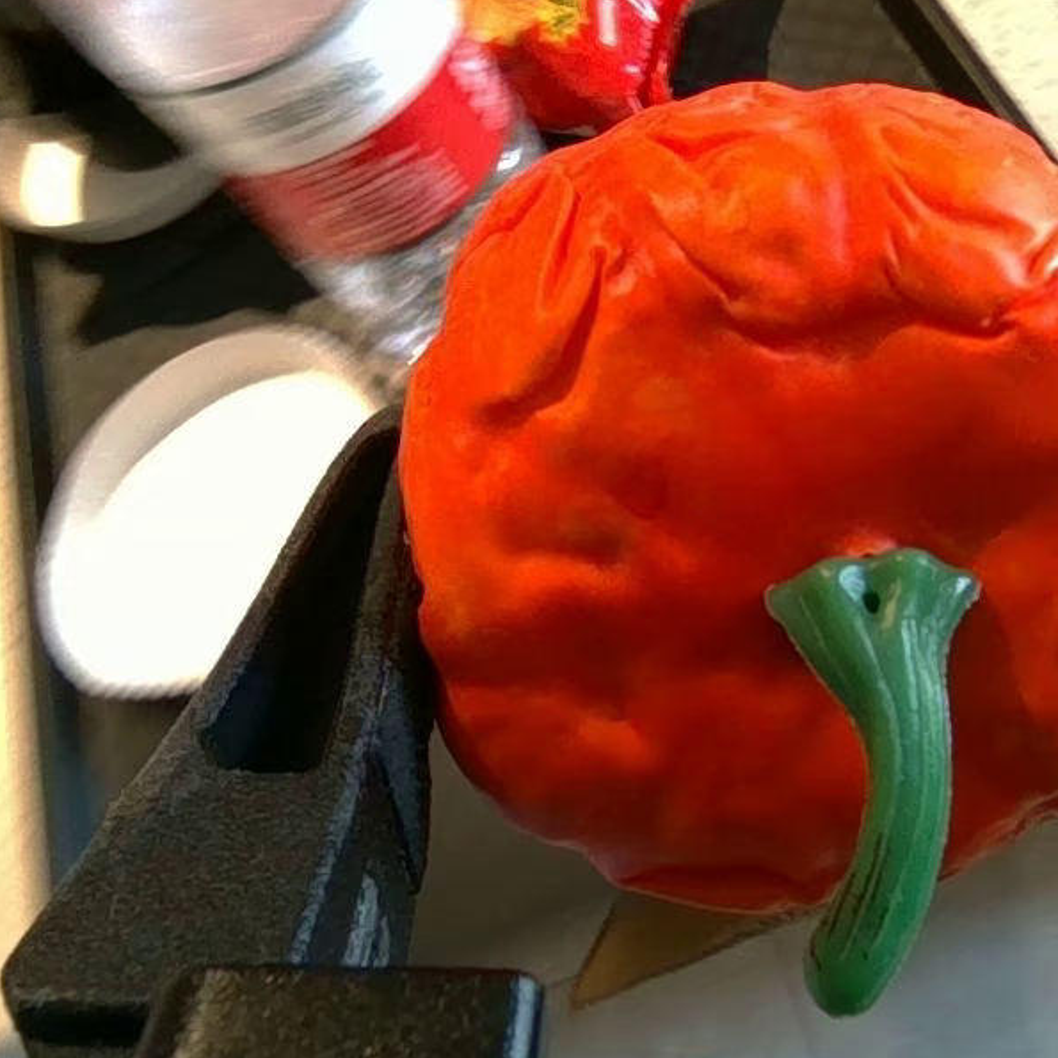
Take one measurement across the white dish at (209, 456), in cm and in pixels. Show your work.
Physical size ≈ 12.0 cm
Edge pixels: (65, 675), (295, 327)
Size in the image = √((295 - 65)² + (675 - 327)²) = 417 px
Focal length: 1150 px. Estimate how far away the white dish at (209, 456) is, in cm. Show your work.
Depth = focal length · physical size / size in the image = 1150 · 12.0 / 417 = 33.1 cm
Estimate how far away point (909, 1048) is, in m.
0.959
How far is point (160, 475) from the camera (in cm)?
36.2
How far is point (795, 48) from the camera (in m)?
0.366
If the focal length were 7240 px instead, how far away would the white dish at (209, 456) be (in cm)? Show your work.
Depth = focal length · physical size / size in the image = 7240 · 12.0 / 417 = 208.3 cm
